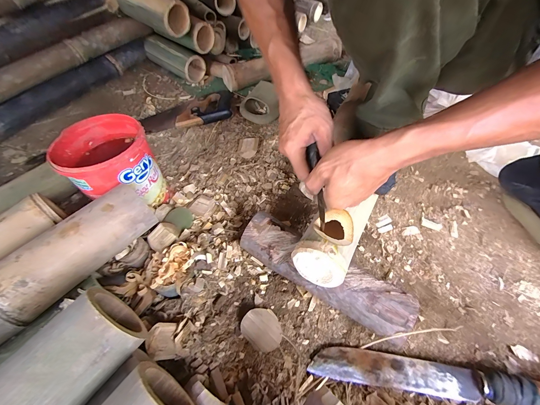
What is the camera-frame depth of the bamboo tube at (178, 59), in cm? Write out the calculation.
Edge pixels: (144, 41), (204, 75)
Real size across the view ≈ 20.7 cm
Apparent size = √((204 − 144)² + (75 − 41)²) = 69 px
Focal length ≈ 250 px
Depth = focal length × real size ÷ apparent size = 250 × 20.7 ÷ 69 = 75.0 cm
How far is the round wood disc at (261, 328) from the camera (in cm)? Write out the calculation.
Edge pixels: (261, 308), (261, 352)
Real size across the view ≈ 6.4 cm
Apparent size = 352 − 308 = 44 px
Depth = focal length × real size ÷ apparent size = 250 × 6.4 ÷ 44 = 36.4 cm
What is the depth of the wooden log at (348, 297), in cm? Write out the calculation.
Edge pixels: (244, 229), (413, 325)
Real size across the view ≈ 30.6 cm
Apparent size = √((413 − 244)² + (325 − 229)²) = 194 px
Depth = focal length × real size ÷ apparent size = 250 × 30.6 ÷ 194 = 39.4 cm
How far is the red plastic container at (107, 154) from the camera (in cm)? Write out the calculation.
Edge pixels: (46, 159), (155, 159)
Real size across the view ≈ 20.2 cm
Apparent size = 155 − 46 = 109 px
Depth = focal length × real size ÷ apparent size = 250 × 20.2 ÷ 109 = 46.3 cm
